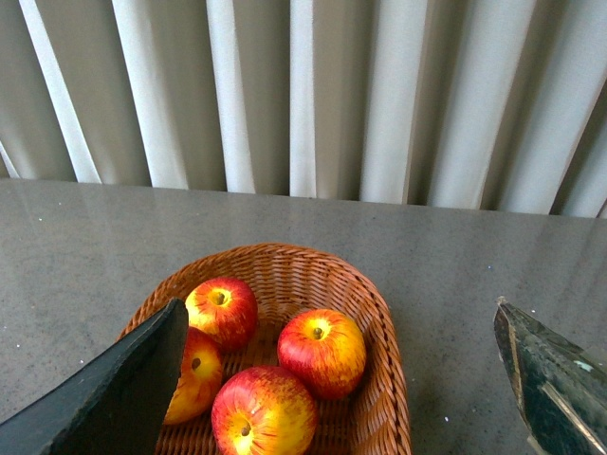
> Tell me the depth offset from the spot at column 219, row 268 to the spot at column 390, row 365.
Roughly -125 mm
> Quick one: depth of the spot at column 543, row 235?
Roughly 604 mm
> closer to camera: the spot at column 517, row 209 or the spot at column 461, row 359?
The spot at column 461, row 359
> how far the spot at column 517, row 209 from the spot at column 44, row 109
Roughly 882 mm
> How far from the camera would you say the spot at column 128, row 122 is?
Roughly 688 mm
